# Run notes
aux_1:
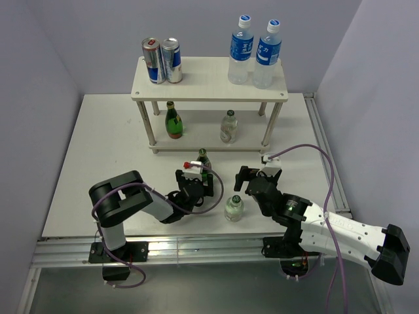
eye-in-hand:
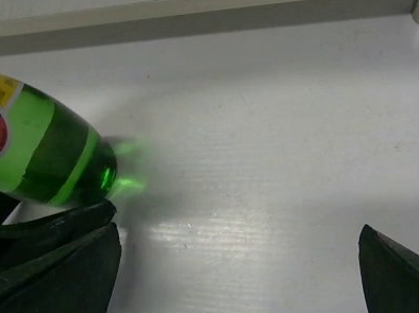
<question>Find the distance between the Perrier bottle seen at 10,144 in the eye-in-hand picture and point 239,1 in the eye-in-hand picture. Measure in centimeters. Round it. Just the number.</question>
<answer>16</answer>
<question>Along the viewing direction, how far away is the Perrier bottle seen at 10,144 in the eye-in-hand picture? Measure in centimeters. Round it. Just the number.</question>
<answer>24</answer>
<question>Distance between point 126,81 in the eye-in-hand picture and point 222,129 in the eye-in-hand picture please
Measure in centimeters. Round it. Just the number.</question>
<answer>10</answer>
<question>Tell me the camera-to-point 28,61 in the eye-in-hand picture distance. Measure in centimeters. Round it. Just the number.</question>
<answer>40</answer>
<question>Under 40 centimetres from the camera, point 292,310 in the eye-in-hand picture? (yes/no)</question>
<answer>Yes</answer>
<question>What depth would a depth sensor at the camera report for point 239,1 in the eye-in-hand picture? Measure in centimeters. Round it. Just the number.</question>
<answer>27</answer>
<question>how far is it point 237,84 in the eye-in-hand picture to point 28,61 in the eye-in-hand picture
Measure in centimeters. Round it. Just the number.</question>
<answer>20</answer>
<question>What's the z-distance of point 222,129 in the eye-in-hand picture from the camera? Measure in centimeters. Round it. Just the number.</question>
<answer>31</answer>
